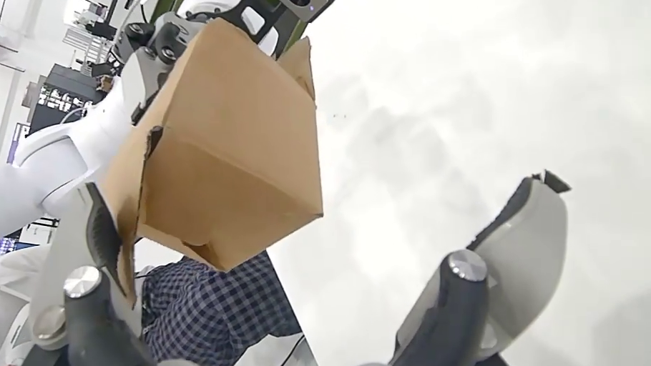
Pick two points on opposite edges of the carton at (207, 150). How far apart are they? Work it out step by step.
Actual span ≈ 11.7 cm
Edges: (194, 37), (222, 269)
Span in the image = √((222 - 194)² + (269 - 37)²) = 234 px
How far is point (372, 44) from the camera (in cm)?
47.5
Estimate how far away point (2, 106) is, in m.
5.104
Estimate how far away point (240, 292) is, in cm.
67.1
